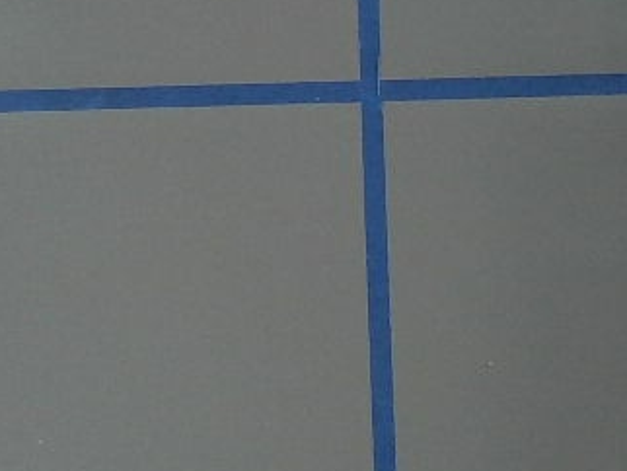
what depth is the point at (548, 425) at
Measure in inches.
16.0
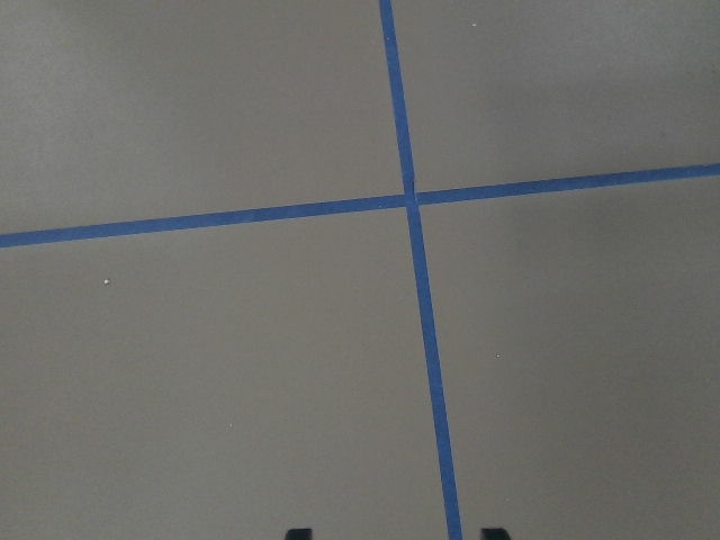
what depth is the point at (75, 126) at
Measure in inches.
15.7
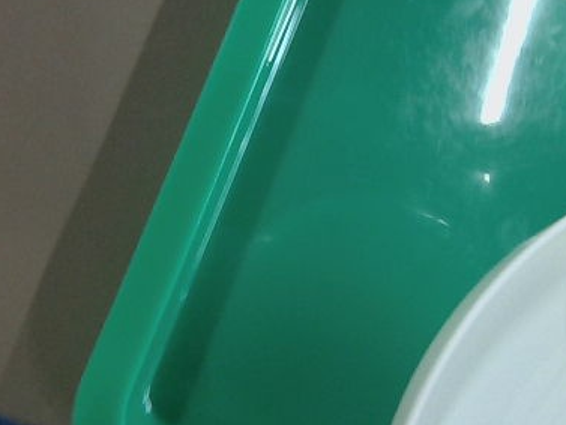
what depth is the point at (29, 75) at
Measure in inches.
8.8
